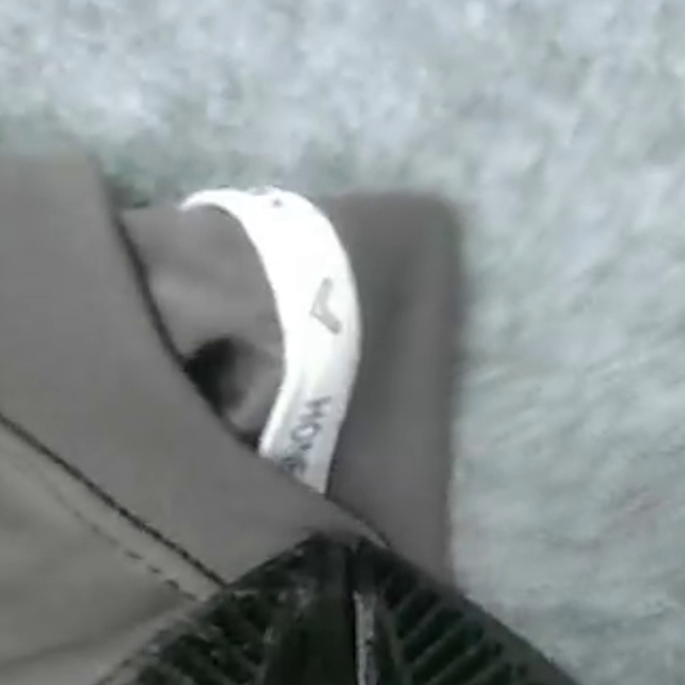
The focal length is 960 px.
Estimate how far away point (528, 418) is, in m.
0.120
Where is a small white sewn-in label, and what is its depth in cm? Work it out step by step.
Position in the image: (298, 247)
Opposite edges: (251, 191), (334, 448)
Size in the image = sqrt((334 - 251)^2 + (448 - 191)^2) = 270 px
Actual size: about 3.2 cm
Depth = focal length * actual size / size in the image = 960 * 3.2 / 270 = 11.4 cm
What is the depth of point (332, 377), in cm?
11.5
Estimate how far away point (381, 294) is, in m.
0.114
